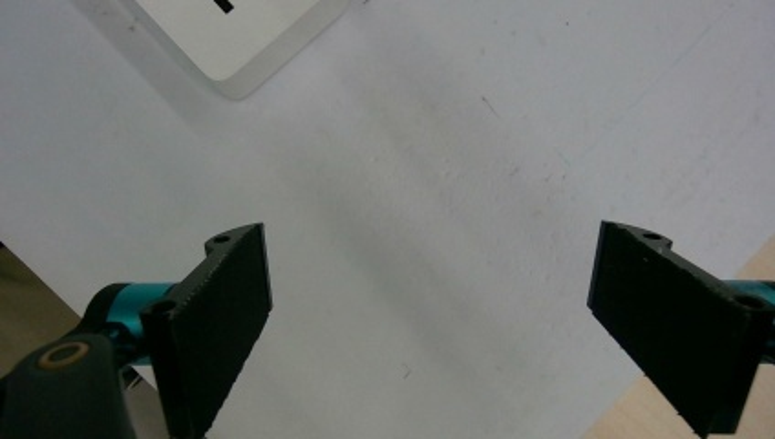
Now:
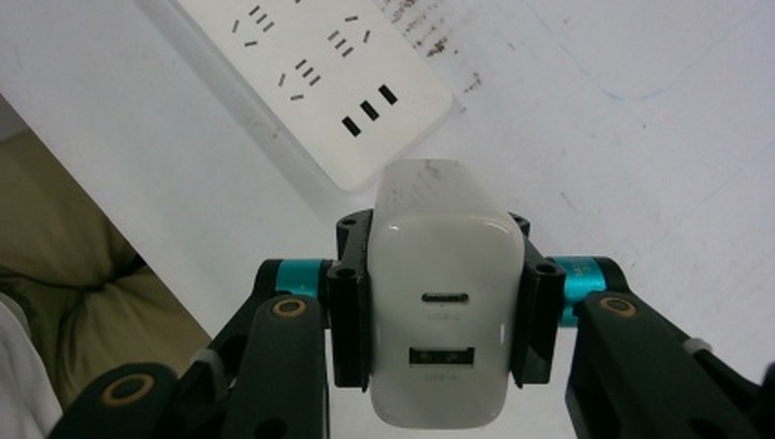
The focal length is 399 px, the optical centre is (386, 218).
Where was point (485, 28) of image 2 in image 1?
out of view
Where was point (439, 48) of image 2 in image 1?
out of view
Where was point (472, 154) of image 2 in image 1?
[379, 53]
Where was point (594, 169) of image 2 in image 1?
[517, 70]
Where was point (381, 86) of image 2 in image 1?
out of view
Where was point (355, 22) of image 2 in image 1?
out of view
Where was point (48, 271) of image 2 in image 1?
out of view
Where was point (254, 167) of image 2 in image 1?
[106, 68]
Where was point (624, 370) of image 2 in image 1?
on the gripper
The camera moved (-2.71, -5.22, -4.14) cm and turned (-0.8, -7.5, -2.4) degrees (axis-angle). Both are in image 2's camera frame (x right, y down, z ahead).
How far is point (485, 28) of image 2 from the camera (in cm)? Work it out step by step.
Match in image 1: out of view, so can't triangulate
Depth by eye ~ 25.6 cm
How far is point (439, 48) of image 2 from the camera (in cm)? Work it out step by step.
Match in image 1: out of view, so can't triangulate
Depth by eye ~ 25.7 cm
